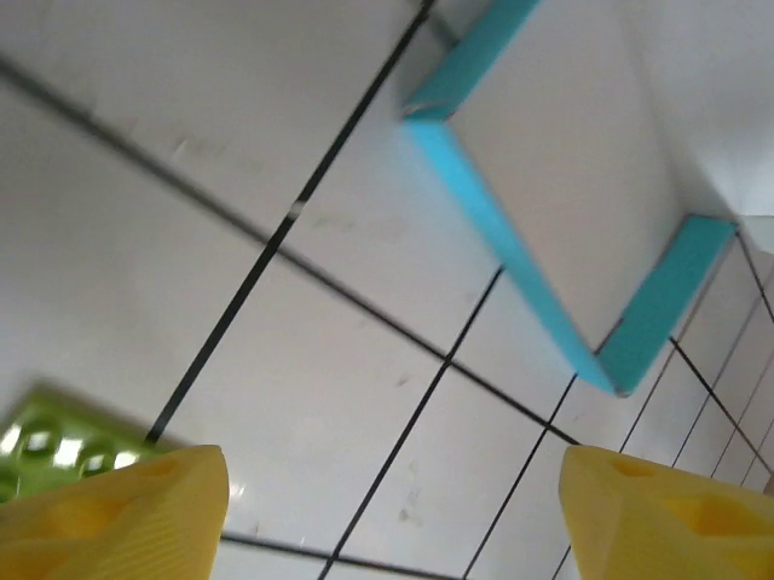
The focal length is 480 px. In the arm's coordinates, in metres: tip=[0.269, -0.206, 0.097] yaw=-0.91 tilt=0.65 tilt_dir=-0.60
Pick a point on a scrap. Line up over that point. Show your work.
Scrap: pixel (48, 441)
Spot straight below the gripper: (240, 339)
Offset right in the picture ≈ -0.058 m
Offset up in the picture ≈ -0.019 m
Picture right, in the arm's axes = (cos(yaw), sin(yaw)) = (cos(-0.91), sin(-0.91)) = (0.614, -0.790)
Picture up, in the arm's axes = (-sin(yaw), cos(yaw)) = (0.790, 0.614)
Move = offset right × picture right + offset up × picture up = -0.058 × (0.614, -0.790) + (-0.019) × (0.790, 0.614) = (-0.051, 0.034) m
Target = tip + move = (0.269, -0.206) + (-0.051, 0.034) = (0.218, -0.172) m
Length of the move = √((-0.051)² + 0.034²) = 0.061 m
Already lined up (within 0.02 m)? 0.061 ≥ 0.02, so no
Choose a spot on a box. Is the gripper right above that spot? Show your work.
Box: pixel (569, 158)
Spot straight below the gripper: (240, 339)
Offset right in the picture ≈ 0.163 m
Offset up in the picture ≈ 0.058 m
Picture right, in the arm's axes = (cos(yaw), sin(yaw)) = (cos(-0.91), sin(-0.91)) = (0.614, -0.790)
Picture up, in the arm's axes = (-sin(yaw), cos(yaw)) = (0.790, 0.614)
Move = offset right × picture right + offset up × picture up = 0.163 × (0.614, -0.790) + 0.058 × (0.790, 0.614) = (0.146, -0.093) m
Target = tip + move = (0.269, -0.206) + (0.146, -0.093) = (0.415, -0.299) m
Length of the move = √(0.146² + (-0.093)²) = 0.173 m
Lined up (within 0.02 m)? 0.173 ≥ 0.02, so no
